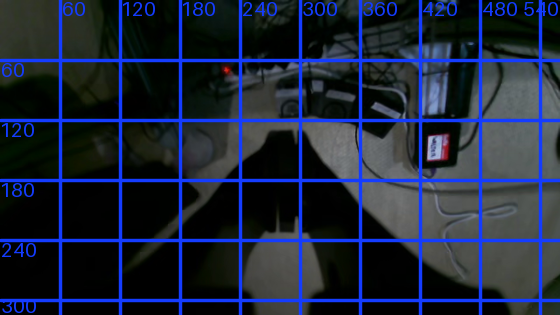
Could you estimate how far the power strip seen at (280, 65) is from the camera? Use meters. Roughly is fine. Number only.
0.61
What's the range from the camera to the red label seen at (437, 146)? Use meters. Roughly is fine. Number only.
0.62
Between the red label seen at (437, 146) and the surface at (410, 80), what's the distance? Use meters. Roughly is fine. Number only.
0.19
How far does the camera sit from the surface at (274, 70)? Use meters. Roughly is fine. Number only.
0.64
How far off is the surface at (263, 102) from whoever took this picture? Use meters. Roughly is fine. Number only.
0.75
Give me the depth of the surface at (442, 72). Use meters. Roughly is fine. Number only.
0.57
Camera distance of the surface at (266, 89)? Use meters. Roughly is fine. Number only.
0.73
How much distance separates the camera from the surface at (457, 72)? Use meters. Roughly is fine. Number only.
0.56
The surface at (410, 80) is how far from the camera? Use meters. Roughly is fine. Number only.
0.65
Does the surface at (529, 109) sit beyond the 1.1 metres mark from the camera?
no
